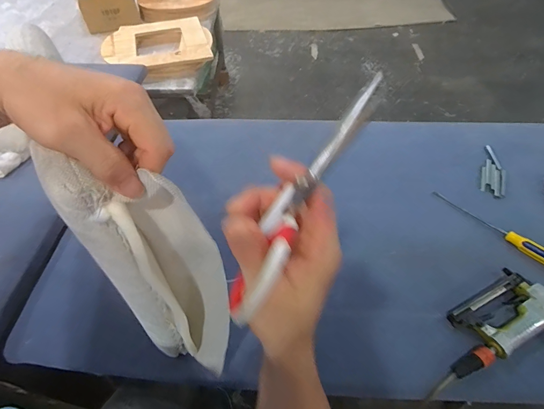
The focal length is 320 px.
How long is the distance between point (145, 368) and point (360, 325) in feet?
1.342

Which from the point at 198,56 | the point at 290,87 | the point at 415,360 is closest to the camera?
the point at 415,360

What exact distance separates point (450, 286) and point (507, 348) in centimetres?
12.8

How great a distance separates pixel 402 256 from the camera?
686 millimetres

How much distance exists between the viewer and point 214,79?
2.320 meters

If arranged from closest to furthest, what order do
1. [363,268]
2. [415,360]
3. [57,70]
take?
[57,70] → [415,360] → [363,268]

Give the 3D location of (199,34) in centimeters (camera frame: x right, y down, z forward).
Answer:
(-35.2, -82.8, 153.6)

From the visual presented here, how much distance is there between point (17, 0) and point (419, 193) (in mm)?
2577

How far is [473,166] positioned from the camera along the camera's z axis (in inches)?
33.21

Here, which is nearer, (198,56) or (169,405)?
(169,405)

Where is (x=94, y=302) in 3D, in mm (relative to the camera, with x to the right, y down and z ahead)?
(-343, 188, 610)

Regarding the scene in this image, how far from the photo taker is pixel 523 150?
2.974ft

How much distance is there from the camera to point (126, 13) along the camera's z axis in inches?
64.10

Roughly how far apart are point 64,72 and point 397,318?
614 mm

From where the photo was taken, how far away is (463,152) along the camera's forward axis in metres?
0.865

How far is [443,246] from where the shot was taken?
69.8 cm

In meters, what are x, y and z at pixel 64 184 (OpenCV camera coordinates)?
(-0.156, -0.015, 0.237)

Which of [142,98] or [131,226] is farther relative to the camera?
[131,226]

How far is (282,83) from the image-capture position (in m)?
2.490

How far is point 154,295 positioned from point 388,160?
73.1cm

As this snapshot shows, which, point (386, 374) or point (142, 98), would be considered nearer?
point (142, 98)

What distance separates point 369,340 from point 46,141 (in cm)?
60.0

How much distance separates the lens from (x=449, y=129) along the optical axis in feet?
3.025
